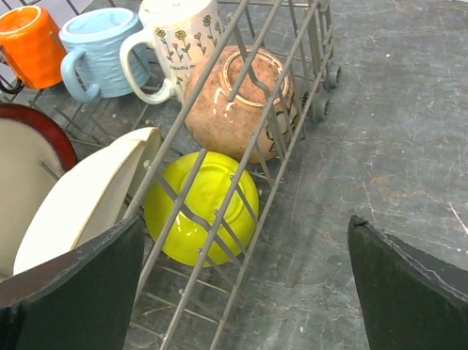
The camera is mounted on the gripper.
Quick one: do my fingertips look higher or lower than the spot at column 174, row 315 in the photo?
higher
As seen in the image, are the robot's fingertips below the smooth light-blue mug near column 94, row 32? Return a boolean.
true
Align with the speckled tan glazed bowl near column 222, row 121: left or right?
left
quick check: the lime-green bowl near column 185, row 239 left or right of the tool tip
left
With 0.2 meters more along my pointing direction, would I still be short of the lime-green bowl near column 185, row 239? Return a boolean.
false
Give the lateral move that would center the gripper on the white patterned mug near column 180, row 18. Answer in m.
left 0.070 meters
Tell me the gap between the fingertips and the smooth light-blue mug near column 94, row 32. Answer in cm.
43.9 centimeters
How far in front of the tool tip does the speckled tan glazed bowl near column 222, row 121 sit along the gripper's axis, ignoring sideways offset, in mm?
206 millimeters
